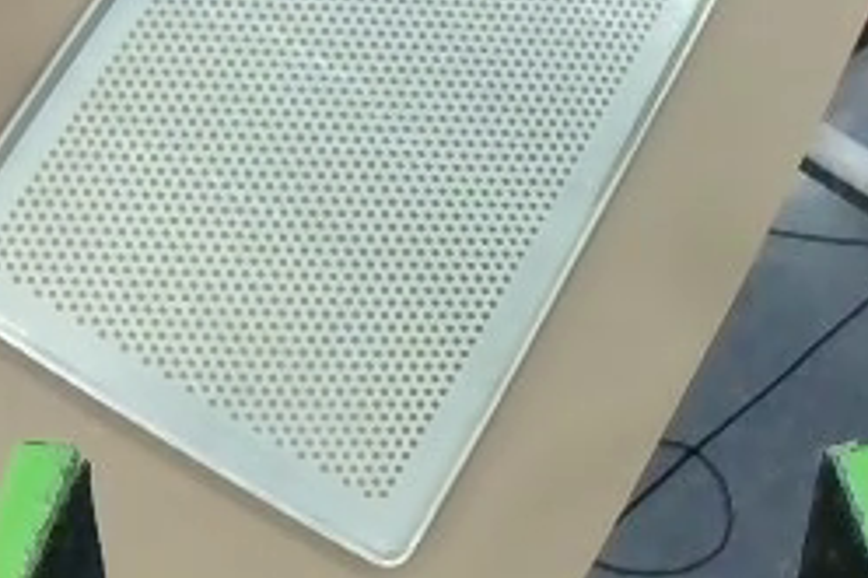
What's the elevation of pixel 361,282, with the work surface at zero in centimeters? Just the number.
0.0

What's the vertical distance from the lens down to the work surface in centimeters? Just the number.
69.4

